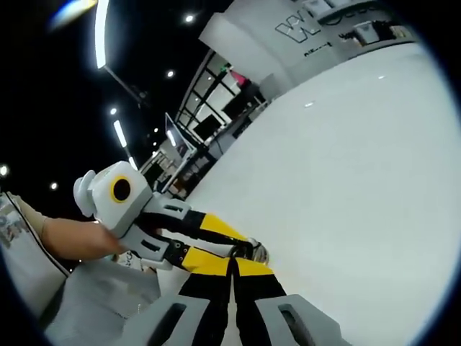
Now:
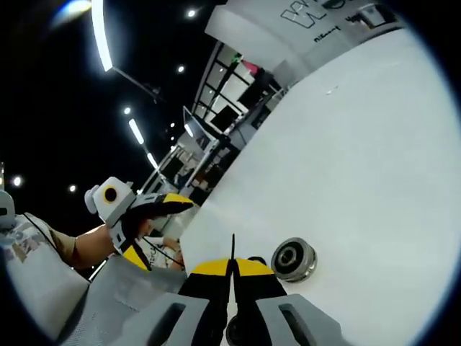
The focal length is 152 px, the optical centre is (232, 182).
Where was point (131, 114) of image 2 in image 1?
[117, 115]
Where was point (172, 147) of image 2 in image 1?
[154, 152]
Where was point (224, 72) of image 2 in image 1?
[212, 81]
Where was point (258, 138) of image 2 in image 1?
[236, 147]
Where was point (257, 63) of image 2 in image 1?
[245, 74]
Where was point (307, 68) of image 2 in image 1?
[292, 82]
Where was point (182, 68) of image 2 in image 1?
[172, 73]
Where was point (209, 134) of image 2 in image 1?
[188, 142]
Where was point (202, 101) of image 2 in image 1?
[187, 108]
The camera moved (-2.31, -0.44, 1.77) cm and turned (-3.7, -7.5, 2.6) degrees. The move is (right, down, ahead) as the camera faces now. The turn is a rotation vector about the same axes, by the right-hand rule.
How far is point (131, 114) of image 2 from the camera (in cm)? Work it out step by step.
Same point in image 1: (117, 115)
Lens distortion: too large to triangulate
Depth by eye ≈ 222.3 cm
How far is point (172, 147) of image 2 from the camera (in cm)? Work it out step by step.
Same point in image 1: (154, 152)
Lens distortion: too large to triangulate
Depth by eye ≈ 432.7 cm
